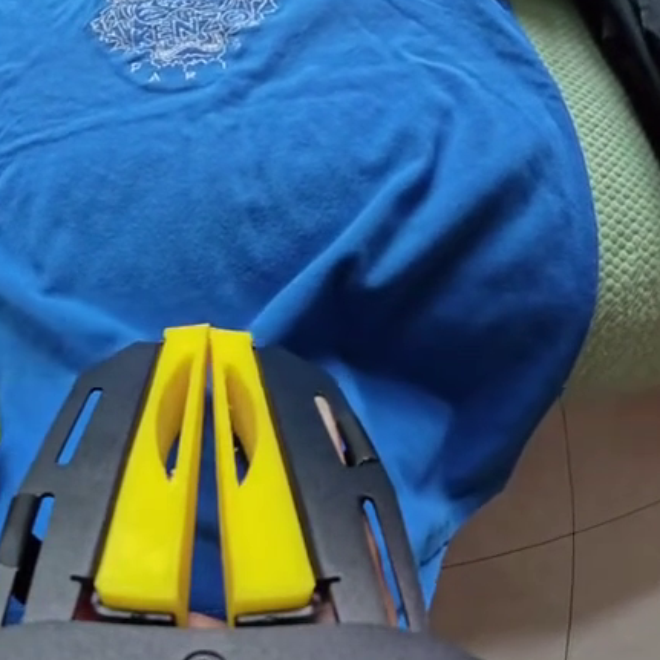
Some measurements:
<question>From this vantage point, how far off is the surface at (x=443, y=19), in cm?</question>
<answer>23.1 cm</answer>
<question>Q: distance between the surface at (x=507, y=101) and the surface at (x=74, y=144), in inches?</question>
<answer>9.5 in</answer>
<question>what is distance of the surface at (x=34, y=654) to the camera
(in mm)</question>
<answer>35 mm</answer>
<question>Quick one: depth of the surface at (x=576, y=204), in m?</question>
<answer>0.205 m</answer>
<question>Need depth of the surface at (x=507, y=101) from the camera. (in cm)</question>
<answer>21.4 cm</answer>
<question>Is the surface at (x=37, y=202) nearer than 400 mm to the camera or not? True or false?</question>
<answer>true</answer>
